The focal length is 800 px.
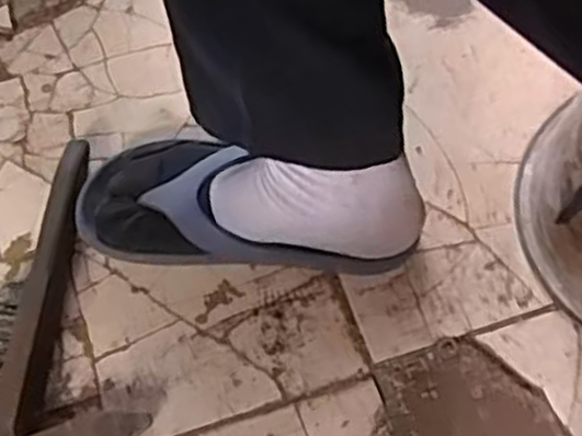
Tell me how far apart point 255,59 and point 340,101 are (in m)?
0.056

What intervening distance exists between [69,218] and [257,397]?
0.654 ft

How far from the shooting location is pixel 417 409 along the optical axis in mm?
581

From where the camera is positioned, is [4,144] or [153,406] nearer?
[153,406]

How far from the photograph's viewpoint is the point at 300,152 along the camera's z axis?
1.648ft

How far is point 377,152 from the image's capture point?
506 mm

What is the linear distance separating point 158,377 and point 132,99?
0.239 m

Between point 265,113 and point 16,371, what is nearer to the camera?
point 265,113

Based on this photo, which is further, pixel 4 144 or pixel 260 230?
pixel 4 144

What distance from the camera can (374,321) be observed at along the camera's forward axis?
597 mm

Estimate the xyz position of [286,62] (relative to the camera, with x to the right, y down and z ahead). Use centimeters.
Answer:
(-0.4, -9.1, 47.5)

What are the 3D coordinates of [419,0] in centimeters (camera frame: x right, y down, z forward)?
(10.6, -18.4, 69.8)

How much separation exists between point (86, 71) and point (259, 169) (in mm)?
235

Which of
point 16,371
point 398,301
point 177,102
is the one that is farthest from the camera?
point 177,102

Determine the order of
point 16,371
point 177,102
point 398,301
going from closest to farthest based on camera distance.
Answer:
point 16,371 → point 398,301 → point 177,102

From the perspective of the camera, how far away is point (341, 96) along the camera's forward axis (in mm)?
478

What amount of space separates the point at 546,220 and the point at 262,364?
0.227m

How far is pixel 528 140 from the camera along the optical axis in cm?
64.3

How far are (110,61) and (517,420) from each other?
17.09 inches

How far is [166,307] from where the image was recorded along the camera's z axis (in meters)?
0.600

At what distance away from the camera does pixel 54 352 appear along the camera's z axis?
58.8 cm

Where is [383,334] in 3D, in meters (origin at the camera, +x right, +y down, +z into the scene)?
(0.065, 0.085, 0.594)

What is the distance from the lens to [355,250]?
565mm
